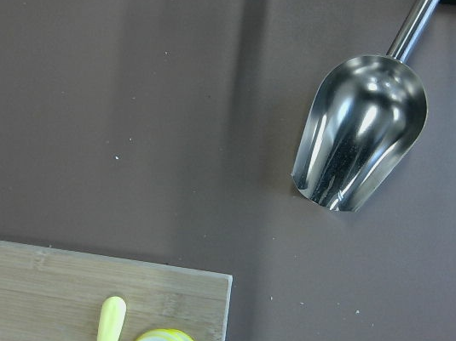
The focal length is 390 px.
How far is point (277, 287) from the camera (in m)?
0.378
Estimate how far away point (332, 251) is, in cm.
37.8
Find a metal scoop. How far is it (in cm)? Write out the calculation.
Location: (366, 120)
Endpoints: (351, 58), (426, 118)
Size in the image = √((426 - 351)² + (118 - 58)²) = 96 px
Real size ≈ 8.3 cm
Depth = focal length · real size / size in the image = 390 · 8.3 / 96 = 33.7 cm
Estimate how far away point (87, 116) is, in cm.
40.9
